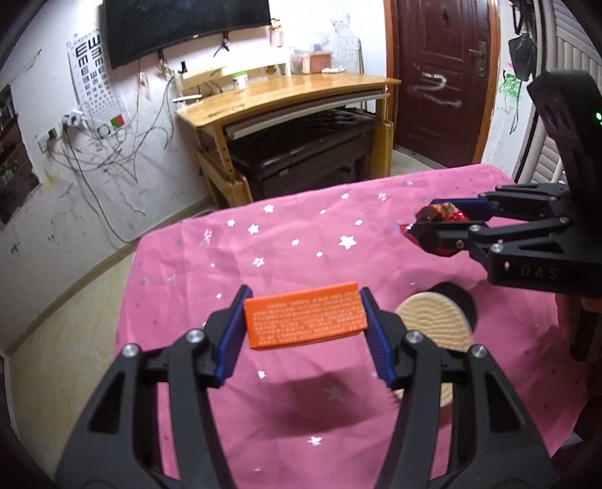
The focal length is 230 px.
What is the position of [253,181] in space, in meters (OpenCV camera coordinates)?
(-0.218, -0.237, 0.947)

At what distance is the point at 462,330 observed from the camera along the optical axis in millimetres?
103

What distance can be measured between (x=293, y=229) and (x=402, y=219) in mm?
117

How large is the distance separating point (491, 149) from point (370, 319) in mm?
1751

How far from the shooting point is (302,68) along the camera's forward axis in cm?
125.3

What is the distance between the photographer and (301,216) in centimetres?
25.0

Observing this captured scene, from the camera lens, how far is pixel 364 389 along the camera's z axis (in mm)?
126

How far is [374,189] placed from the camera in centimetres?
27.2

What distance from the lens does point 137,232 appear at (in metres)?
1.279

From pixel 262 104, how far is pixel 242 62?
747 mm

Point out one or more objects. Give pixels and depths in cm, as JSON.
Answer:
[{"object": "wooden desk", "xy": [286, 94], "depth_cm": 79.0}, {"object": "orange box", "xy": [305, 320], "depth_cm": 9.9}, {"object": "red wrapper", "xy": [446, 212], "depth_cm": 14.2}, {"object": "pink star-patterned tablecloth", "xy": [294, 233], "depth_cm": 23.3}]

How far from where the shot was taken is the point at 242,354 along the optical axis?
0.496 feet

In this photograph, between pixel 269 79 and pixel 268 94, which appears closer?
pixel 268 94

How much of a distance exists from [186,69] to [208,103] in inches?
11.58

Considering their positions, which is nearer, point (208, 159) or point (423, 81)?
point (208, 159)

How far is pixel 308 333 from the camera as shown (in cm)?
9.6

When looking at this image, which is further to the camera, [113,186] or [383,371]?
[113,186]

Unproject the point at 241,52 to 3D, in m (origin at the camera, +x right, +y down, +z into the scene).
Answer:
(-0.389, -1.139, 1.050)
